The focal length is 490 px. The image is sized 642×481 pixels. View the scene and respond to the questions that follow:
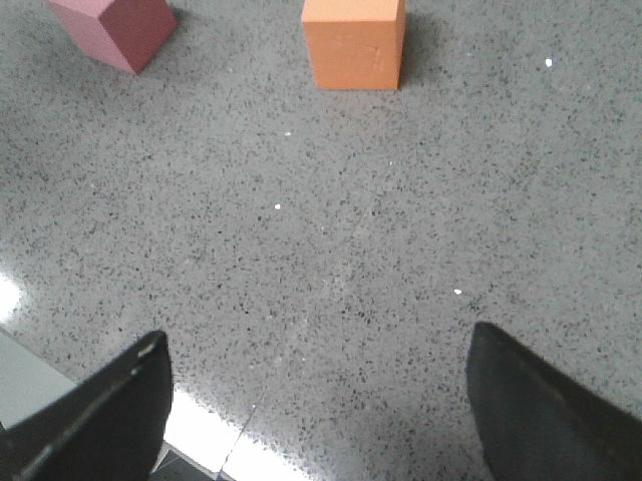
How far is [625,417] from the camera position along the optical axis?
0.076 metres

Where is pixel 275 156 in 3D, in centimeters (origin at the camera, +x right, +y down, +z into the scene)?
(-3.0, -5.1, 35.0)

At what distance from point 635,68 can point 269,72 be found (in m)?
0.256

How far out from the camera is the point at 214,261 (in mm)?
321

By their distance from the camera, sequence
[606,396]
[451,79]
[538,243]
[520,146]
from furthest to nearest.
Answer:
[451,79] > [520,146] > [538,243] > [606,396]

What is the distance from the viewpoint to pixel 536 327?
10.73 inches

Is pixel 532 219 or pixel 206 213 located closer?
pixel 532 219

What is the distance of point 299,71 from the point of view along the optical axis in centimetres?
38.1

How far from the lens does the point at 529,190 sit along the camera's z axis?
0.308 m

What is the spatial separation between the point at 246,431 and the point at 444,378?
0.113 meters

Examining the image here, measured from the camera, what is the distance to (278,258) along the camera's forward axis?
0.315 metres

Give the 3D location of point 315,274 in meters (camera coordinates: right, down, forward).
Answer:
(-0.001, 0.028, 0.307)

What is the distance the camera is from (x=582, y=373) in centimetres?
25.9

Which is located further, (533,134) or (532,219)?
(533,134)

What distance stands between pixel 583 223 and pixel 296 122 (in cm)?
19.9

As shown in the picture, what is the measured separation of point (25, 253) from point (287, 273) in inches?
7.46

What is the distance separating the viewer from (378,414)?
0.874 ft

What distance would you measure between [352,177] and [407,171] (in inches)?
1.44

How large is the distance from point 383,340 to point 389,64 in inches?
7.23

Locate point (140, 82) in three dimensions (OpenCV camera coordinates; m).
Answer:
(-0.143, -0.118, 0.401)

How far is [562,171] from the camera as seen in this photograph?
0.310m

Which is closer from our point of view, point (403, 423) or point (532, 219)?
point (403, 423)

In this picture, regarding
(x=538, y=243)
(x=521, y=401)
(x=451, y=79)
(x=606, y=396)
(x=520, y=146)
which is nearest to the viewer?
(x=521, y=401)
